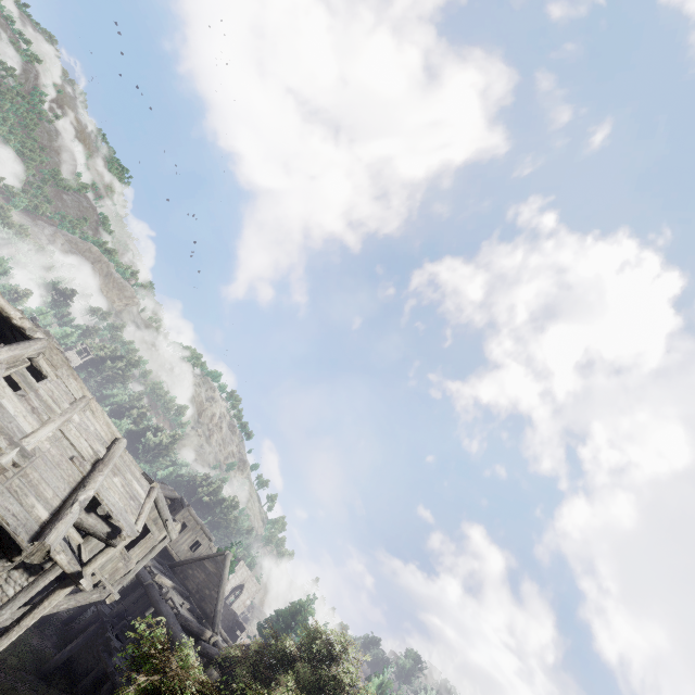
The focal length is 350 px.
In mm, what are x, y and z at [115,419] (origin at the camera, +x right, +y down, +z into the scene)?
(-52416, 16326, 78562)

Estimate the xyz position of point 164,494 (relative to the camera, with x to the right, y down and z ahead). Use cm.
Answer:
(-1705, 1371, 3238)

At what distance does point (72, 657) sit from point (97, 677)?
338 centimetres

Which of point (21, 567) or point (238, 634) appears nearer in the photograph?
point (21, 567)

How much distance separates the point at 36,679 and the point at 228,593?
36355 millimetres

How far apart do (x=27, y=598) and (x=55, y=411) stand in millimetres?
6610

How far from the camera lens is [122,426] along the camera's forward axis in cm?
7706

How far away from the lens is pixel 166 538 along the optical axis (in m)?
14.8

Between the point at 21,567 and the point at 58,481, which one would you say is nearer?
the point at 58,481

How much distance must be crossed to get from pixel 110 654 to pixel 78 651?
5848mm

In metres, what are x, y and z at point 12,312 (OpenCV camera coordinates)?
(-11.84, -1.25, 12.28)

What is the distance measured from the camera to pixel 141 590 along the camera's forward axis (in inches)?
769

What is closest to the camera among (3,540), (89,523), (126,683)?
(3,540)

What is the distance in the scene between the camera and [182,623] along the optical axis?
1705 centimetres

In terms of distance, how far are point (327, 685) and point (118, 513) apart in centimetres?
989

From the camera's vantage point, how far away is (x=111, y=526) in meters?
11.7

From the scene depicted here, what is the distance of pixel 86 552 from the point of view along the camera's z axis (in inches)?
500

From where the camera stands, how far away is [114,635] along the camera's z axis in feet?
57.1

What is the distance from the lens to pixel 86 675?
716 inches

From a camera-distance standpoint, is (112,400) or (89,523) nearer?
(89,523)

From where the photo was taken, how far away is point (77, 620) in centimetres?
2417

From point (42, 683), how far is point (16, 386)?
1396 cm

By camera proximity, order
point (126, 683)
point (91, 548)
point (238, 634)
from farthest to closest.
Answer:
point (238, 634) > point (126, 683) > point (91, 548)
